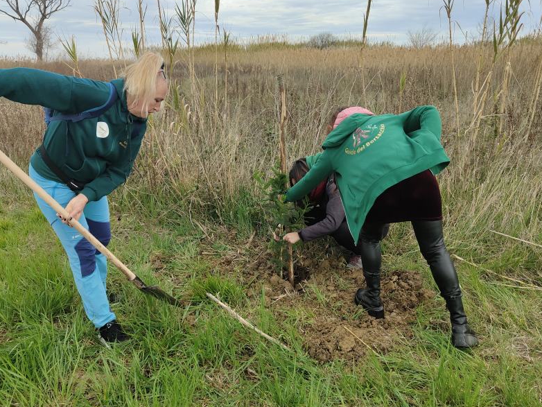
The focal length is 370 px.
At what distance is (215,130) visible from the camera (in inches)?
160

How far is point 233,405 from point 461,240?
2.35 m

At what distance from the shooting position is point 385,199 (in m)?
2.02

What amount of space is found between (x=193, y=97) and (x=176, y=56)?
1.45ft

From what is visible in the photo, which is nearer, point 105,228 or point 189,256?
point 105,228

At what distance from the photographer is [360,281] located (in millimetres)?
2791

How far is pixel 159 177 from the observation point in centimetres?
382

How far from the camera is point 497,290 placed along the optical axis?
2586 millimetres

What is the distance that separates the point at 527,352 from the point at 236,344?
5.39ft

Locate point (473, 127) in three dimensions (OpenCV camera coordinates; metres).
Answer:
(2.02, -0.76, 3.66)

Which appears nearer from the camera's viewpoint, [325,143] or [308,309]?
[325,143]

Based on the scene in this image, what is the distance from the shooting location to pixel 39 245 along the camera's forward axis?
322 centimetres

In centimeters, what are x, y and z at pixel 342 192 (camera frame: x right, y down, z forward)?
(40, -6, 209)

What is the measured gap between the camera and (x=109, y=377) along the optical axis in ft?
6.12

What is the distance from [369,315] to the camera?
2421 mm

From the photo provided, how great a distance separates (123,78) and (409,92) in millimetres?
3861

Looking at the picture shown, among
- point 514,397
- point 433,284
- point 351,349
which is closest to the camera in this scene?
point 514,397

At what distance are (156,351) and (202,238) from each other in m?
1.43

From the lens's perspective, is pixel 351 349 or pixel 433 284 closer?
pixel 351 349

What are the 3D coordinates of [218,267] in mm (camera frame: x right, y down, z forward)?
(-416, 513, 2932)

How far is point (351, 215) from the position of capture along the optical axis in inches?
79.5

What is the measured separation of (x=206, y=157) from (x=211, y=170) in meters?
0.22

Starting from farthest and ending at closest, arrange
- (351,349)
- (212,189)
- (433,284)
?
1. (212,189)
2. (433,284)
3. (351,349)
